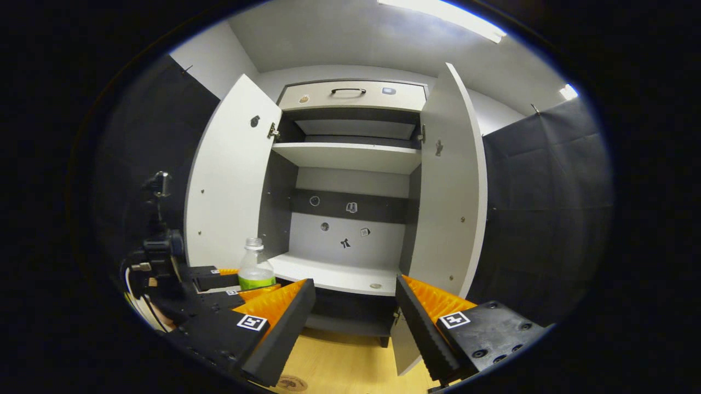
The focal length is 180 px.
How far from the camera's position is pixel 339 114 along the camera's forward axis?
0.528m

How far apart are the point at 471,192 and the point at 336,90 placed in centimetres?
53.4

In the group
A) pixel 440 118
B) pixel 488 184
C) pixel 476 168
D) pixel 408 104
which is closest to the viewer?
pixel 476 168

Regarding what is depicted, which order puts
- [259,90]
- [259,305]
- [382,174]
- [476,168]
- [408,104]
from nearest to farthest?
[259,305] < [476,168] < [259,90] < [408,104] < [382,174]

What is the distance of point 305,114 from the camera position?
20.81 inches

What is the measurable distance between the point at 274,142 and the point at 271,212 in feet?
0.876

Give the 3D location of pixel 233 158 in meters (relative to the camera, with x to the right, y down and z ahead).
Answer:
(-0.285, -0.117, 0.338)

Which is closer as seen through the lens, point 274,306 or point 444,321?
point 444,321

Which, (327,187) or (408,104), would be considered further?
(327,187)

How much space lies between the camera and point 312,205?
68.9 cm

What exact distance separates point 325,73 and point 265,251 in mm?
1657

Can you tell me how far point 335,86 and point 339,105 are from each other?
0.109 meters

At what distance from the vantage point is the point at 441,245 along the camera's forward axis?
25.8 cm

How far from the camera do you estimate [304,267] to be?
1.758ft

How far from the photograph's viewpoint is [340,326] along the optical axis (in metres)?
0.459

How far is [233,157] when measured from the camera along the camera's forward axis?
338 mm

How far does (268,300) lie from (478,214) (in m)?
0.233

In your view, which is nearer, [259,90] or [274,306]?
[274,306]

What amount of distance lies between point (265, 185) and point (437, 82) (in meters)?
0.578

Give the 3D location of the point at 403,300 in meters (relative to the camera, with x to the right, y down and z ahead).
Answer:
(0.040, 0.088, 0.113)

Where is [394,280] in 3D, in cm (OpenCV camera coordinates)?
(13.3, 28.5, 48.7)

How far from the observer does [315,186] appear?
2.281 ft

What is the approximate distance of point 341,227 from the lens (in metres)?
0.669
